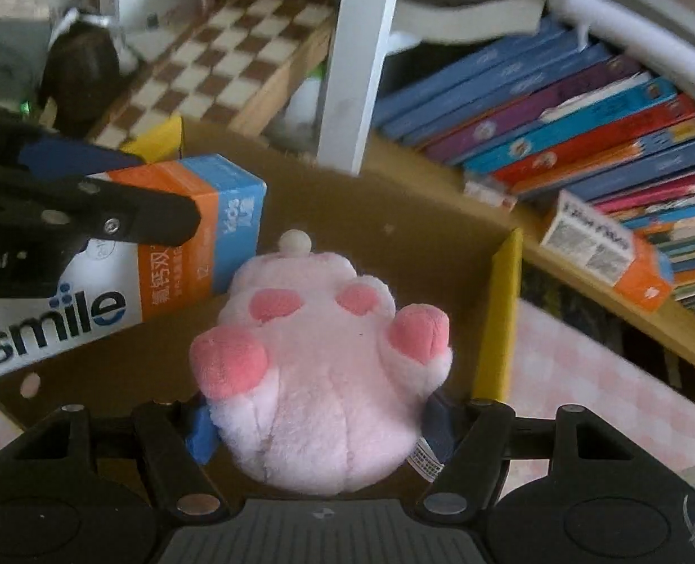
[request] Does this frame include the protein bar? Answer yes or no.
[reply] no
